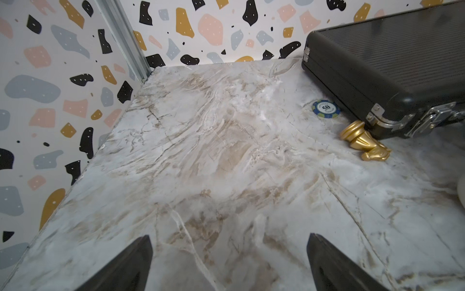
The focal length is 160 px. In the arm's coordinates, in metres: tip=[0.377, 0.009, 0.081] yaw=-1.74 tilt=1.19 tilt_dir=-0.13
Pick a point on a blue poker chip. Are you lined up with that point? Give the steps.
Blue poker chip: pixel (326, 109)
Spot straight below the gripper: (236, 266)
Gap right in the picture ~ 0.153 m
Gap up in the picture ~ 0.199 m
Picture right, in the arm's axes = (cos(yaw), sin(yaw)) = (cos(-1.74), sin(-1.74)) = (-0.168, -0.986)
Picture up, in the arm's axes = (-sin(yaw), cos(yaw)) = (0.986, -0.168)
Move = gap right * picture right + gap up * picture up = 0.153 * (-0.168, -0.986) + 0.199 * (0.986, -0.168) = (0.171, -0.184) m
Target = tip + move = (0.377, 0.009) + (0.171, -0.184) = (0.548, -0.175) m
Distance to move = sqrt(0.171**2 + (-0.184)**2) = 0.251 m
Lined up (within 0.02 m)? 0.251 >= 0.02, so no
